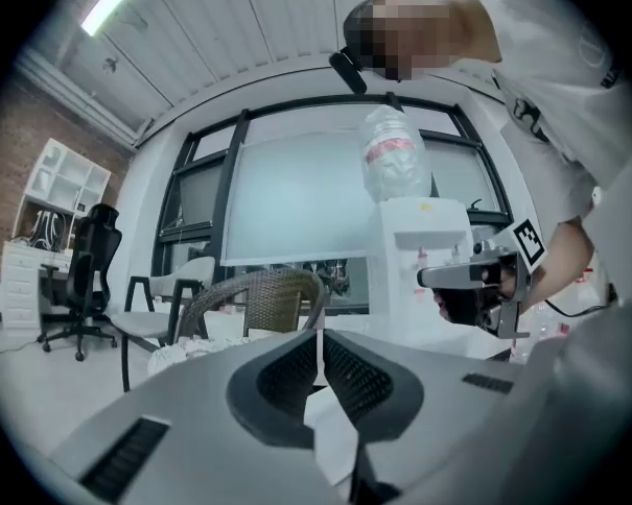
Okay, the dispenser near (421, 249) versus the point at (349, 177): which one's closer to the camera? Use a full sentence.
Answer:
Looking at the dispenser near (421, 249) and the point at (349, 177), the camera sits closer to the dispenser near (421, 249).
Okay, the point at (208, 177) versus the point at (359, 191): which one's closer to the camera? Use a full sentence.
Answer:
Looking at the point at (208, 177) and the point at (359, 191), the camera sits closer to the point at (359, 191).
Okay, the point at (363, 255) versus the point at (328, 150): which one's closer to the camera? Use a full sentence.
Answer:
Looking at the point at (363, 255) and the point at (328, 150), the camera sits closer to the point at (363, 255).
For this image, determine the depth of the point at (273, 178). Tell me briefly.
Answer:
The point at (273, 178) sits 49.1 inches from the camera.
From where this photo was taken, how far away is the point at (217, 219)? Use a full sentence.
Answer:
The distance between the lens and the point at (217, 219) is 45.6 inches.
What's the distance between the point at (359, 191) and the dispenser near (421, 249)? Use a full sentence.
Answer:
The segment joining the point at (359, 191) and the dispenser near (421, 249) has a length of 35.2 inches.
